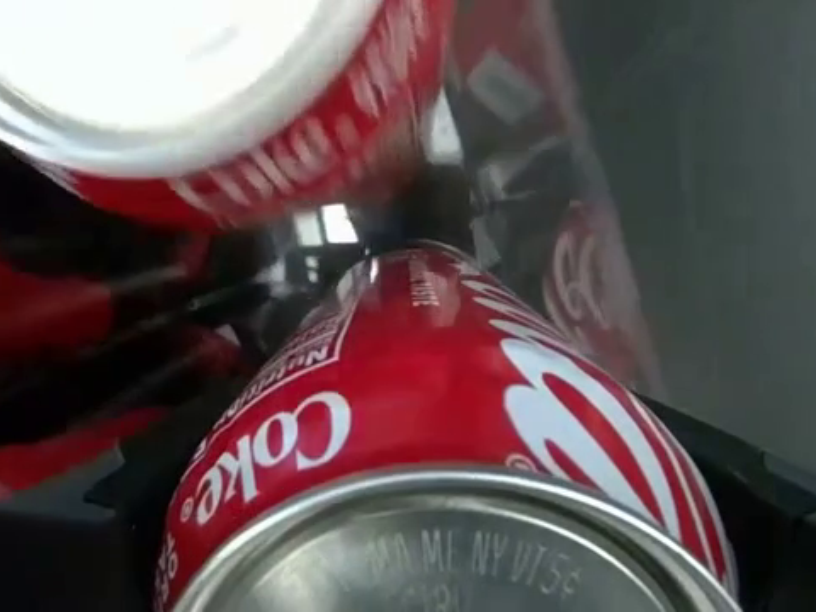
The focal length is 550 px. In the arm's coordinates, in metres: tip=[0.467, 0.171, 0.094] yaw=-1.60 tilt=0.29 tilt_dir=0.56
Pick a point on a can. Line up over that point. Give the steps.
Can: pixel (436, 470)
Going straight down, the gripper lands at: (422, 406)
Gap right in the picture ~ 0.006 m
Gap up in the picture ~ 0.010 m (measured in the arm's xy plane; from this camera angle, the point appears below the landing spot)
Picture right, in the arm's axes = (cos(yaw), sin(yaw)) = (cos(-1.60), sin(-1.60)) = (-0.029, -1.000)
Picture up, in the arm's axes = (-sin(yaw), cos(yaw)) = (1.000, -0.029)
Move = gap right * picture right + gap up * picture up = 0.006 * (-0.029, -1.000) + 0.010 * (1.000, -0.029) = (0.010, -0.006) m
Goal = tip + move = (0.467, 0.171) + (0.010, -0.006) = (0.477, 0.165) m
Length of the move = sqrt(0.010**2 + (-0.006)**2) = 0.012 m
Lined up before moving (within 0.02 m)? 0.012 < 0.02, so yes
